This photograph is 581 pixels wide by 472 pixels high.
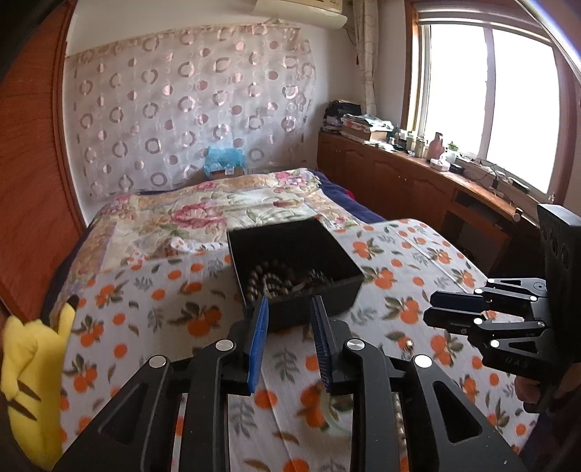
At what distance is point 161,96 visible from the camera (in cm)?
129.9

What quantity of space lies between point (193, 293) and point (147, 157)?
1888 millimetres

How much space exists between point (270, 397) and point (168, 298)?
176 mm

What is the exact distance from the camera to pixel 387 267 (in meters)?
0.323

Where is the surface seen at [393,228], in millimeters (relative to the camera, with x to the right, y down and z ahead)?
(209, -38, 418)

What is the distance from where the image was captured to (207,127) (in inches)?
65.62

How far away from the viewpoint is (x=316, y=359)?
204mm

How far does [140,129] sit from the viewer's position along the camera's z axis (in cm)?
136.9

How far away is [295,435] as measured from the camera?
0.459 ft

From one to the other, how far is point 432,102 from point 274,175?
1569mm

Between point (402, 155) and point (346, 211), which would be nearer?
point (346, 211)

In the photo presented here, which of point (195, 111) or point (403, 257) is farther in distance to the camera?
point (195, 111)

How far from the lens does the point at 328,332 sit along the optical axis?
0.281ft

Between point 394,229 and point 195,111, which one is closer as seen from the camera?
point 394,229

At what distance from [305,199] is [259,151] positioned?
1078 mm

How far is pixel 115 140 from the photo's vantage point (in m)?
1.303

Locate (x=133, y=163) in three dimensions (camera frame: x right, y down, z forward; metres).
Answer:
(-1.375, -0.728, 1.501)

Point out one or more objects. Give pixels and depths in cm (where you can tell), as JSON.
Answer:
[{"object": "black box", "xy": [290, 236], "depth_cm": 31.0}, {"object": "orange-print cloth", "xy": [163, 301], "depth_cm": 24.7}, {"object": "wooden bead bracelet", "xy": [268, 280]}]
